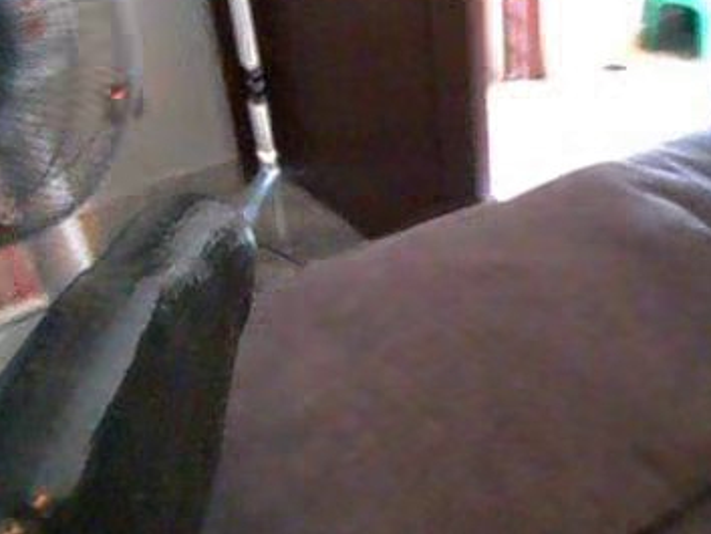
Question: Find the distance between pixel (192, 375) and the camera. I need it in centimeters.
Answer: Close to 7.9cm.

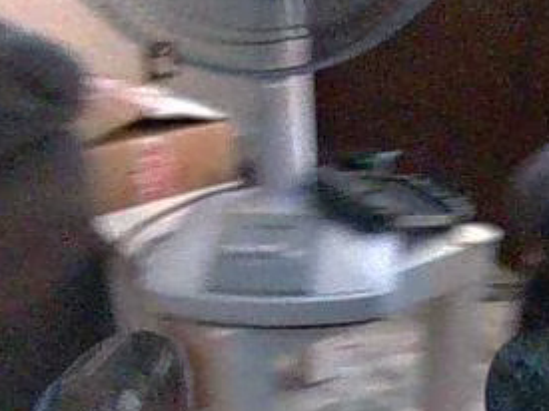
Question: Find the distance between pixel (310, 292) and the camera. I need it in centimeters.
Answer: Close to 71.8cm.

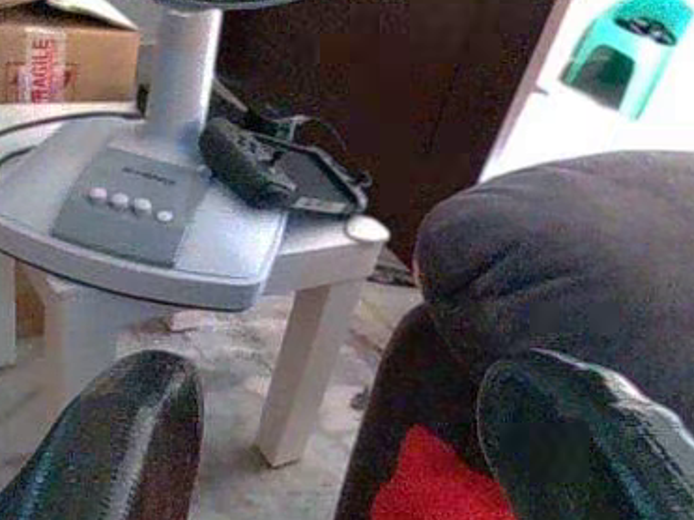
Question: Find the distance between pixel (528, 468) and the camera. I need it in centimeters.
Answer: Close to 9.3cm.

